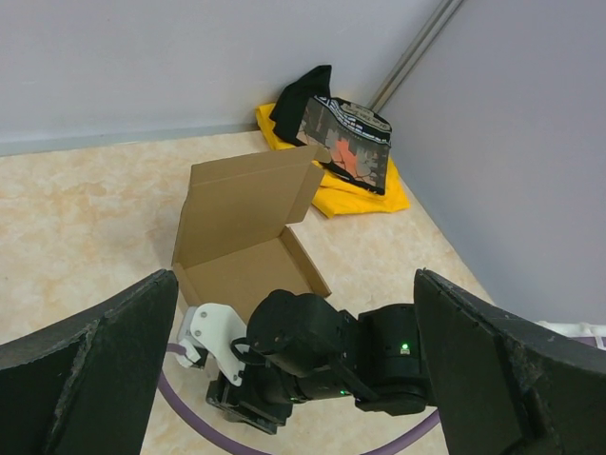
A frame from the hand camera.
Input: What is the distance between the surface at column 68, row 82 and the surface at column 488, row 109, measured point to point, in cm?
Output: roughly 75.7cm
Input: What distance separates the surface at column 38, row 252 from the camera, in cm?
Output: roughly 50.6cm
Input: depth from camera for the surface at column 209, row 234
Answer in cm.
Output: roughly 55.0cm
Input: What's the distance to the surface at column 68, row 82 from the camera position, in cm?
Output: roughly 56.0cm
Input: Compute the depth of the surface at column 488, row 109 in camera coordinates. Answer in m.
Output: roughly 0.840m
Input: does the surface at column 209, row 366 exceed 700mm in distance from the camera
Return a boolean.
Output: false
